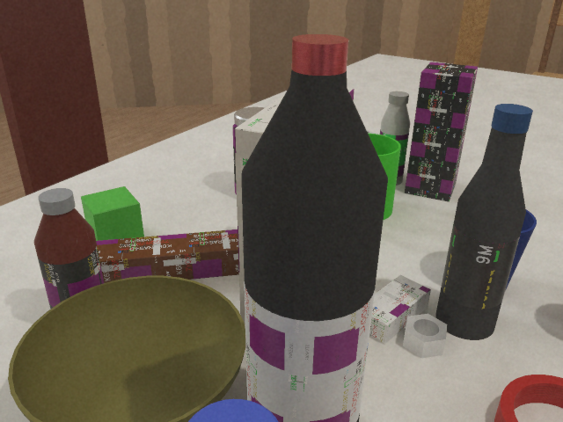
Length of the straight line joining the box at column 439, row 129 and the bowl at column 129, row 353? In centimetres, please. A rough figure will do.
It's about 52 cm.
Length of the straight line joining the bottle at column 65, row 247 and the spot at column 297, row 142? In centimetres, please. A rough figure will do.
It's about 30 cm.
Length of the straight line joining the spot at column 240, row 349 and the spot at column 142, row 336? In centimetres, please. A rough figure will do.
It's about 12 cm.
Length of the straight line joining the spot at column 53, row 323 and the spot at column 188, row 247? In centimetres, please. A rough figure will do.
It's about 18 cm.
